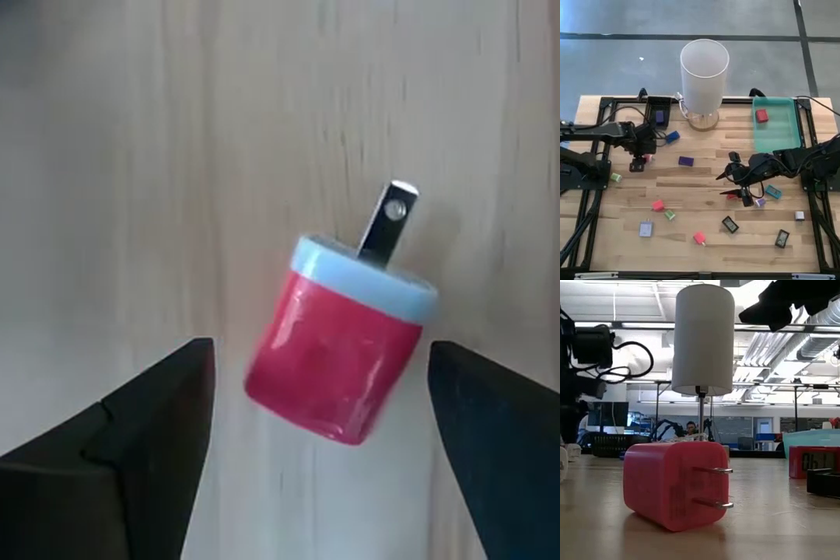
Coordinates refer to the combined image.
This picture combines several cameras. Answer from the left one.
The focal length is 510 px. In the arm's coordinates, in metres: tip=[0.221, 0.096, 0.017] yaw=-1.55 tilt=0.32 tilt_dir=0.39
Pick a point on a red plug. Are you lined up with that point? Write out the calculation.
Red plug: at (332, 357)
Where the gripper would land: (323, 371)
Error right in the picture ≈ 0.001 m
Error up in the picture ≈ 0.007 m
Picture right, in the arm's axes = (cos(yaw), sin(yaw)) = (cos(-1.55), sin(-1.55)) = (0.021, -1.000)
Picture up, in the arm's axes = (-sin(yaw), cos(yaw)) = (1.000, 0.021)
Move = error right · picture right + error up · picture up = 0.001 · (0.021, -1.000) + 0.007 · (1.000, 0.021) = (0.007, -0.001) m
Target = tip + move = (0.221, 0.096) + (0.007, -0.001) = (0.228, 0.095) m
Distance to move = √(0.007² + (-0.001)²) = 0.007 m
Lined up (within 0.02 m)? 0.007 < 0.02, so yes
